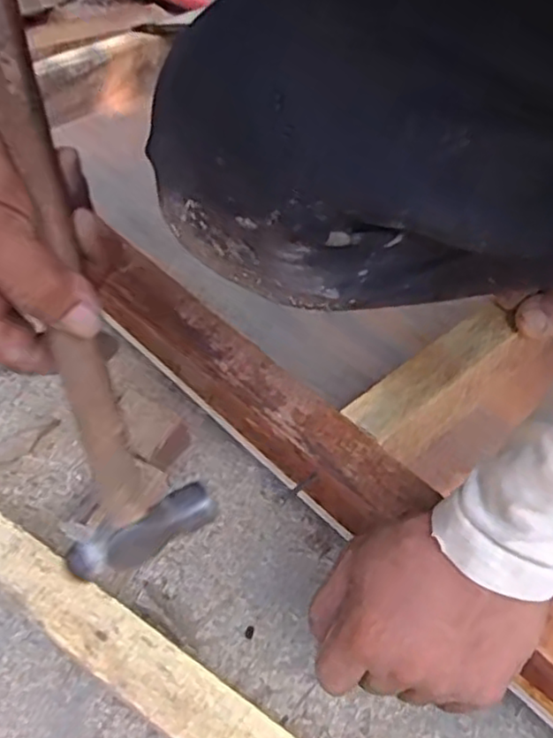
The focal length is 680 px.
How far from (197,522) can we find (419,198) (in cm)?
23.1

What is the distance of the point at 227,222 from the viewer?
0.788 feet

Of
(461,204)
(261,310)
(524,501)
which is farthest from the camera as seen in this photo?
(261,310)

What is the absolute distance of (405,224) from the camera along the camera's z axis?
241mm

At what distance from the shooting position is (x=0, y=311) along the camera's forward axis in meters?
0.325

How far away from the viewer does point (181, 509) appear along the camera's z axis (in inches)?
15.18

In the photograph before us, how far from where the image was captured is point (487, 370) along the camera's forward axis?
18.87 inches

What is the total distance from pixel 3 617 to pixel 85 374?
9.31 inches

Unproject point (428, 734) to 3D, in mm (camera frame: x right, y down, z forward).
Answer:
(95, 226, 407)

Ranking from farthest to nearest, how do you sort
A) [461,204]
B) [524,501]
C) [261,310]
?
[261,310] → [524,501] → [461,204]

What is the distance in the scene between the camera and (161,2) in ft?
3.625

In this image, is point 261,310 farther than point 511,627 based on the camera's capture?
Yes

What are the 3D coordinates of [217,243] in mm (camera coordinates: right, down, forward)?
(-19, -45, 255)

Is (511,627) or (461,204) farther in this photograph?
(511,627)

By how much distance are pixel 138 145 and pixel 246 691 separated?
0.645 metres

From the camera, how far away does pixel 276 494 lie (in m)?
0.534

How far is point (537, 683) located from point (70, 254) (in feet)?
1.065

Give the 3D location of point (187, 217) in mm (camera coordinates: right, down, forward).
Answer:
(-30, -54, 254)

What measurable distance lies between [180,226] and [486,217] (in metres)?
0.115

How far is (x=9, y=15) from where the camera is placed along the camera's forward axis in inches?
11.62

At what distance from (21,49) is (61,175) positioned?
5.1 cm

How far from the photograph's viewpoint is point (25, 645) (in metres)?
0.471
